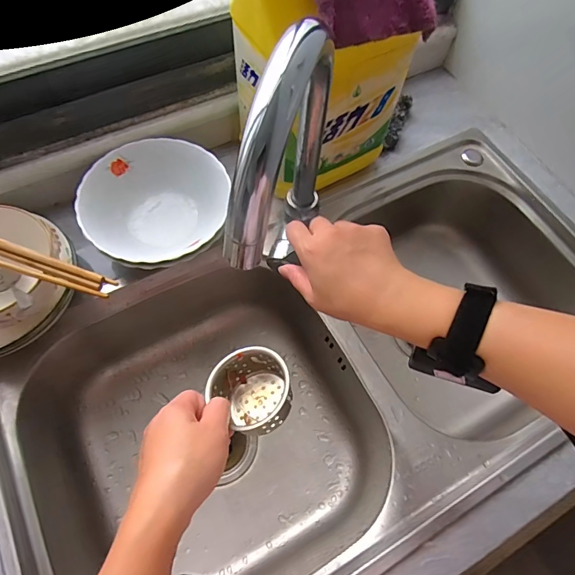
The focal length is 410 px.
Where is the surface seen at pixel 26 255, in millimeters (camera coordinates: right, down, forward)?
(-245, -30, 389)

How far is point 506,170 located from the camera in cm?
60.5

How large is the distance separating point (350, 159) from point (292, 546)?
477mm

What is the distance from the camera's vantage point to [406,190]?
23.22 inches

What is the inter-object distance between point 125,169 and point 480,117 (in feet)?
1.74

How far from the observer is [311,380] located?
604mm

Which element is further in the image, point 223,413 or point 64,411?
point 64,411

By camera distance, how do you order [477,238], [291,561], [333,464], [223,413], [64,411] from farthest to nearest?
[477,238]
[333,464]
[64,411]
[291,561]
[223,413]

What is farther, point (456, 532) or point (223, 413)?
point (456, 532)

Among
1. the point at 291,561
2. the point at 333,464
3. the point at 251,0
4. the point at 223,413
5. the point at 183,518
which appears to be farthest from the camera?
the point at 333,464

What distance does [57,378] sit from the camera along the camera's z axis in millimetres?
490

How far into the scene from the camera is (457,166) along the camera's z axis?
60.8cm

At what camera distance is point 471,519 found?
0.40m

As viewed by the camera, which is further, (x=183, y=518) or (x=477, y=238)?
(x=477, y=238)

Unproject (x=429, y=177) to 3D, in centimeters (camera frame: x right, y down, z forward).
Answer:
(20.9, -16.2, 60.8)

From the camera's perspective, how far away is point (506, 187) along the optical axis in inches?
23.39

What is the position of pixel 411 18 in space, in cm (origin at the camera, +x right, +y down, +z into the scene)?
(11.8, -25.6, 39.2)

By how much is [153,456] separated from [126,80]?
0.42 metres

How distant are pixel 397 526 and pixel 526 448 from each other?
0.505 ft

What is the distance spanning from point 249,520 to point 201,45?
0.59 meters

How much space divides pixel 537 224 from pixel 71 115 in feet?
2.04

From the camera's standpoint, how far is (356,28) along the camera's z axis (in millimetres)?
371

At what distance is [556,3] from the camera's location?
519 millimetres
